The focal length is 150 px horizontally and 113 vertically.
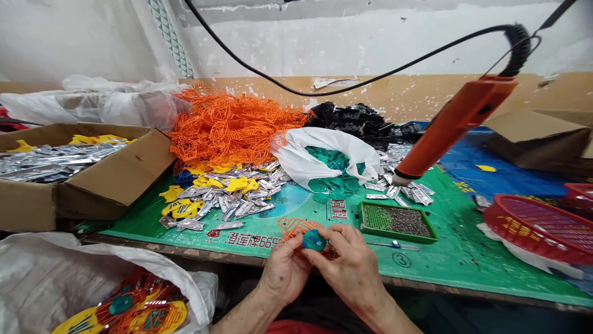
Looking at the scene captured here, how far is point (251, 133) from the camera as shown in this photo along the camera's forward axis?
1.672 feet

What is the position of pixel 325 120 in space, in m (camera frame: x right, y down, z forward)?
(0.174, -0.320, 0.725)

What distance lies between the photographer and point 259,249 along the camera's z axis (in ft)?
0.991

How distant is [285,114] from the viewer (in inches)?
24.80

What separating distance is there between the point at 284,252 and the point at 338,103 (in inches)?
34.97

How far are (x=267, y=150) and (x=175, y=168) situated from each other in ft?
1.044

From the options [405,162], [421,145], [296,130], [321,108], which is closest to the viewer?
[421,145]

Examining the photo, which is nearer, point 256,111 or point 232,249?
point 232,249

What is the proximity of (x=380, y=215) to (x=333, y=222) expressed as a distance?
0.379 feet

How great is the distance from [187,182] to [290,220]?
1.294ft

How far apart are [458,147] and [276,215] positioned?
2.958 feet

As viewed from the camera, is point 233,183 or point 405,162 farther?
point 233,183

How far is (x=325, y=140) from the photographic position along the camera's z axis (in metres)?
0.521

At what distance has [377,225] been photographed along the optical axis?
0.331m

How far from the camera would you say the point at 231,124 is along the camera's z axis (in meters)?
0.574

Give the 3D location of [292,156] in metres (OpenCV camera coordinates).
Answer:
(0.010, -0.056, 0.491)

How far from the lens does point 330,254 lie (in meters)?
0.238

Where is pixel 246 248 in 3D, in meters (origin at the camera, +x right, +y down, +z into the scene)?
(-0.090, 0.217, 0.304)

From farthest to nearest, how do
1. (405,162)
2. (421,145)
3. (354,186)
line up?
(354,186) > (405,162) > (421,145)

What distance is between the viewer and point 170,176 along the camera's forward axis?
1.673ft

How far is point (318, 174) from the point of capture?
423 millimetres

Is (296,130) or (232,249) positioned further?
(296,130)

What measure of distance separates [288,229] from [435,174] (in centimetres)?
56.0
